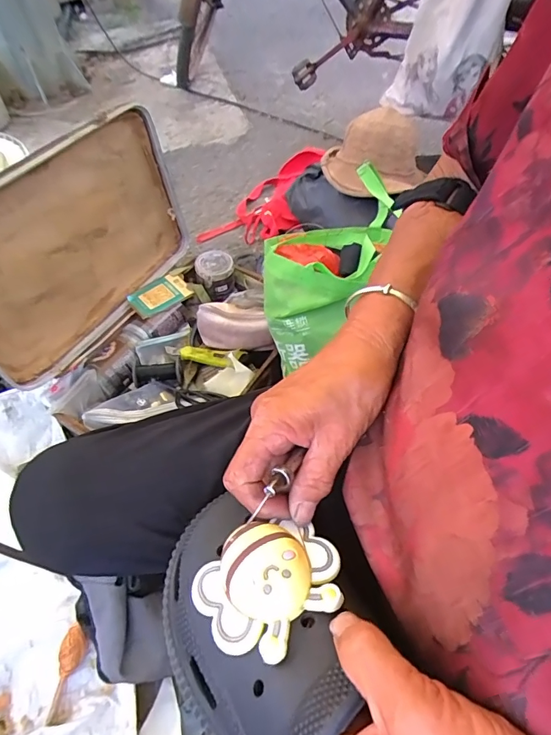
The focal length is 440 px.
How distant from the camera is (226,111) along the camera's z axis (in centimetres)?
176.6

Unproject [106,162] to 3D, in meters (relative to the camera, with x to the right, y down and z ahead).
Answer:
(-0.361, -0.437, 0.930)

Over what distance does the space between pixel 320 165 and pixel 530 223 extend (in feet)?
3.288

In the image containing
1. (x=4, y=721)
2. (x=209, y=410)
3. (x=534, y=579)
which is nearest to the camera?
(x=534, y=579)

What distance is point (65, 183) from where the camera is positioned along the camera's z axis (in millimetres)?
863

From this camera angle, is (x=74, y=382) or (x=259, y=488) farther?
(x=74, y=382)

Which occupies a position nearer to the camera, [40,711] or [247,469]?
[247,469]

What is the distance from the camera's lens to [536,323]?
0.174 m

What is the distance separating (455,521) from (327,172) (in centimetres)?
103.7

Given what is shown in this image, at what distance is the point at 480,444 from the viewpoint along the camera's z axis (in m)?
0.188

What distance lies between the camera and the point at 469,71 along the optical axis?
1.061 m

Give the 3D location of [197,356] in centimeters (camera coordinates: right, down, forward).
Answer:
(-16.9, -2.4, 94.5)

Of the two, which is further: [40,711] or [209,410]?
[40,711]

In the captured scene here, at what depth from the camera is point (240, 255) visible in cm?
121.8

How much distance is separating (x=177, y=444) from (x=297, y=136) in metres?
1.600

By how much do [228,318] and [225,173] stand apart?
0.818 meters

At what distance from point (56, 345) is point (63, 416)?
0.179 metres

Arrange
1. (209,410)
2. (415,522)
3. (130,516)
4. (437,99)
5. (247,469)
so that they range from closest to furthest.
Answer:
(415,522)
(247,469)
(130,516)
(209,410)
(437,99)

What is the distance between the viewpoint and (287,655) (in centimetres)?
21.5

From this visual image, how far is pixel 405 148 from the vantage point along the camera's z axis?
1011 mm

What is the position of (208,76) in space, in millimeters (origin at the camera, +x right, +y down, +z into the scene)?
(-329, -1429, 2143)

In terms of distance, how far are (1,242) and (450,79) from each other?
108.7 cm

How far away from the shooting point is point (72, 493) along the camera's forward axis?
0.313 meters
